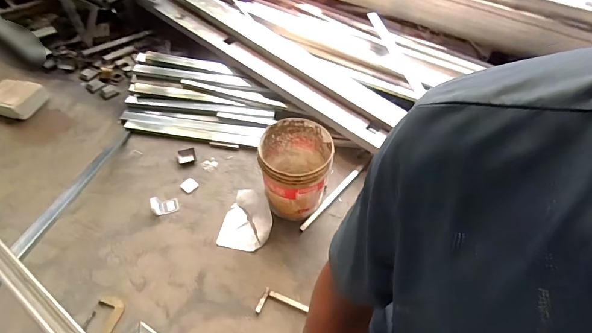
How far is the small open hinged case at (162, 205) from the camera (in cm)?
163.7
